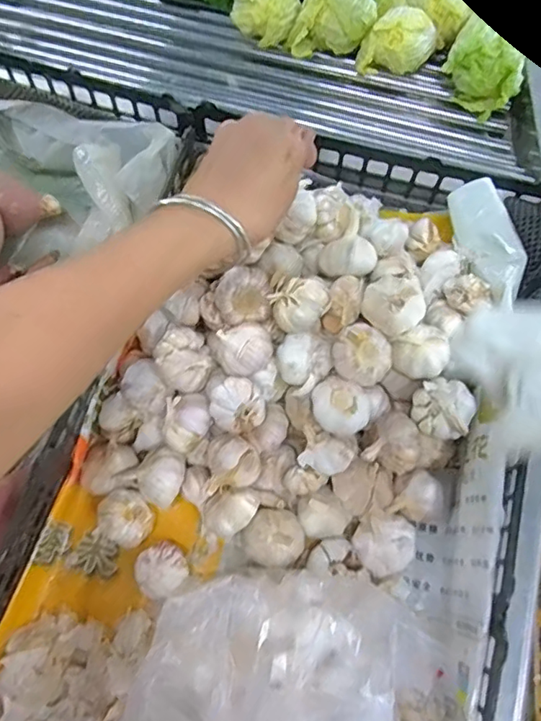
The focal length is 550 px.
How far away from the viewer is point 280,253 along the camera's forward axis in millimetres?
494

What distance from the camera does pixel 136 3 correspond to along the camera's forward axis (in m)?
1.169

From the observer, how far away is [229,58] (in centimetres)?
98.0

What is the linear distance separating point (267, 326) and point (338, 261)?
91mm

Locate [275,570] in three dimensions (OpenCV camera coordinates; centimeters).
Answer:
(0.4, 18.0, 46.5)

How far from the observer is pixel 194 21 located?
1.091 m

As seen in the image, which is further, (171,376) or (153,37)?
(153,37)

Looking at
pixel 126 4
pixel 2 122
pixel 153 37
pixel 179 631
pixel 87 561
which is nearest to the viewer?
pixel 179 631

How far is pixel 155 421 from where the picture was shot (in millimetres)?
510

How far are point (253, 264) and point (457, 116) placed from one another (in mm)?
604

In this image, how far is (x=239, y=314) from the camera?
1.605 feet

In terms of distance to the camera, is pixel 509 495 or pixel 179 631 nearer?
pixel 179 631

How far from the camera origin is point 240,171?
35.4cm

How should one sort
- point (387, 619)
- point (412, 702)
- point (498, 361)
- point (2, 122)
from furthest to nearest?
point (2, 122) > point (412, 702) > point (387, 619) > point (498, 361)

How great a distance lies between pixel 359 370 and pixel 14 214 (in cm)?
42.1

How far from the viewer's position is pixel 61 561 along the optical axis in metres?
0.494

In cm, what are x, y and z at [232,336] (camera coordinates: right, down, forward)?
(-3.3, -2.0, 47.7)

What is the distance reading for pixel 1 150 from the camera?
70.7 cm

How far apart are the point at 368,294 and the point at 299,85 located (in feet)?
2.044

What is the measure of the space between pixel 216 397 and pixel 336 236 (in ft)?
0.590

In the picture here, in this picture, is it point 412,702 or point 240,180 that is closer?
point 240,180

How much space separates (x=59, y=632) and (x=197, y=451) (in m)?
0.193

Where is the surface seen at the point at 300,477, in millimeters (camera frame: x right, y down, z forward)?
(26, 103, 484)
